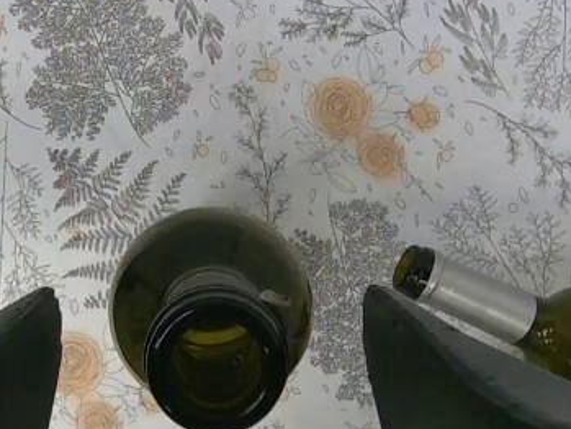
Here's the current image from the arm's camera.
**What left-right shift would put the TCP in line with the bottle at (x=211, y=289)? (in meters)**
right by 0.001 metres

